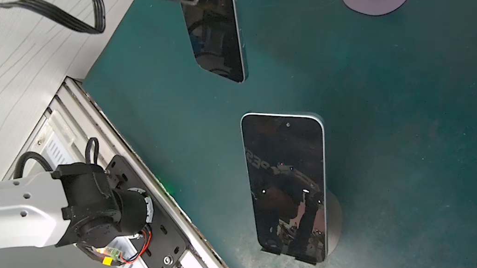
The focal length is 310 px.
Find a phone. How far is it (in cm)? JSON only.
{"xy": [282, 139], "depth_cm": 25.7}
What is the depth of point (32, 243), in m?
0.319
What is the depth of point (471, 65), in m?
0.328
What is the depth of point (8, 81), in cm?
56.1
